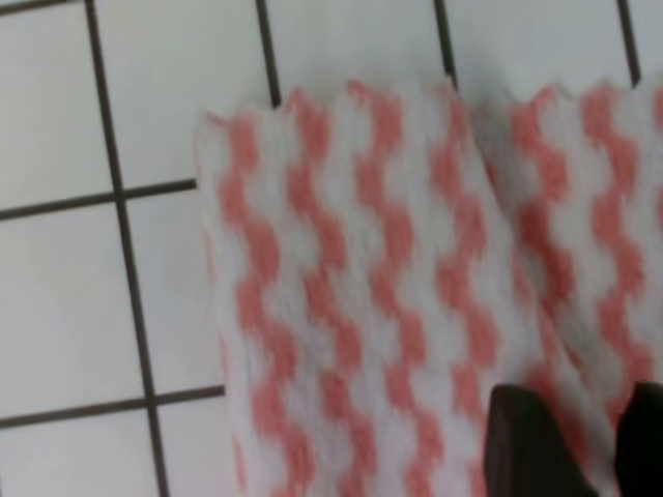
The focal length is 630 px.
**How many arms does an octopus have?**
An octopus has eight arms.

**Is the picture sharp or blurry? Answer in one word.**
Blurry

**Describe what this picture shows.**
Red and white patterned cloth lies on white square tiles with dark grout lines, with dark gripper tips at the lower right.

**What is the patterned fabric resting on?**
The fabric is resting on a white tiled surface.

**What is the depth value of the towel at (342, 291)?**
0.138 m

